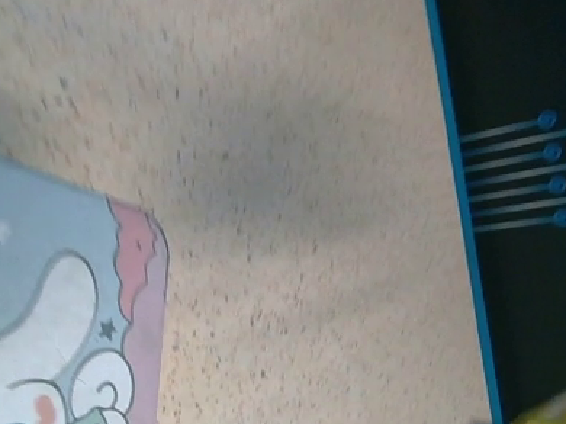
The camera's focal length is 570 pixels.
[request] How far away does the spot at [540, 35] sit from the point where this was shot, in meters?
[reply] approx. 0.665 m
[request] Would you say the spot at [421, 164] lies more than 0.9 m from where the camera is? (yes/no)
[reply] no
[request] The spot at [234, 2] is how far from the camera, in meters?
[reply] approx. 0.362 m
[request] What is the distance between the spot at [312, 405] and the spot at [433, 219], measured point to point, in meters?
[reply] approx. 0.282 m
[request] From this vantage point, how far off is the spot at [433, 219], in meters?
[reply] approx. 0.584 m
